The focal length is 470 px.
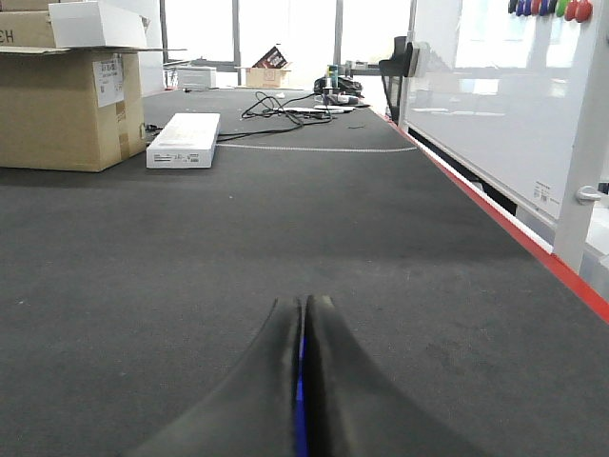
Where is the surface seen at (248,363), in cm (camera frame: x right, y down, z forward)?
(-1.1, 2.8, 8.9)

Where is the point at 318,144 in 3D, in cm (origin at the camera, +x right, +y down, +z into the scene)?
(3.8, -20.5, 139.8)

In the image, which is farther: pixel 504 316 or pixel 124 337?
pixel 504 316

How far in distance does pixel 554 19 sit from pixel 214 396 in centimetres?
78.2

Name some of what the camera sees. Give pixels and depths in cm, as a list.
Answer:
- whiteboard (495, 95): 91.8 cm

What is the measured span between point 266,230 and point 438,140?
2.516 ft

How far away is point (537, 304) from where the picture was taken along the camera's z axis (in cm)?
52.2

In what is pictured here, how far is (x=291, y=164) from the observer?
3.724 feet

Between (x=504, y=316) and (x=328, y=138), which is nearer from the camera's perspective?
(x=504, y=316)

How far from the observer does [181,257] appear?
0.61 meters

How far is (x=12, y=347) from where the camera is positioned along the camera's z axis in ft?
1.38

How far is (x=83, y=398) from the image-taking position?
36.4 cm

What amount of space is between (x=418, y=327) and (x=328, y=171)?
63.9cm

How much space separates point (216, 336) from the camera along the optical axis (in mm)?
448

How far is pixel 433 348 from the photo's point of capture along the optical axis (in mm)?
437

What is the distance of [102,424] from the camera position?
1.119 feet

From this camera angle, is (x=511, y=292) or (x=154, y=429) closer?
(x=154, y=429)

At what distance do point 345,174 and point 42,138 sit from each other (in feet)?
2.10
